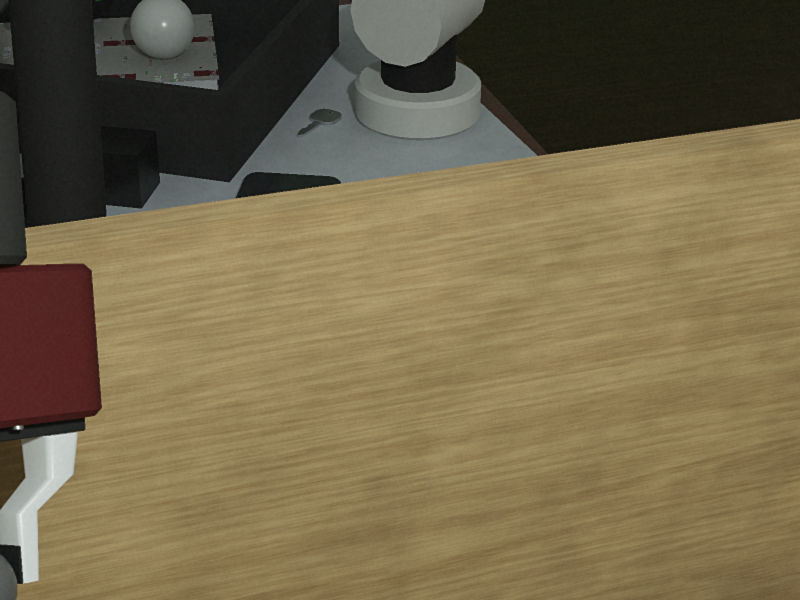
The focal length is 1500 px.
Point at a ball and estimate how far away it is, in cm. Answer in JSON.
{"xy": [162, 27], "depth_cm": 130.5}
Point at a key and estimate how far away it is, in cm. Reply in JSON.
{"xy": [320, 119], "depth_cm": 129.8}
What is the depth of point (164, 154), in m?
1.206
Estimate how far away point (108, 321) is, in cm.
71.5
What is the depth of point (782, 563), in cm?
96.5
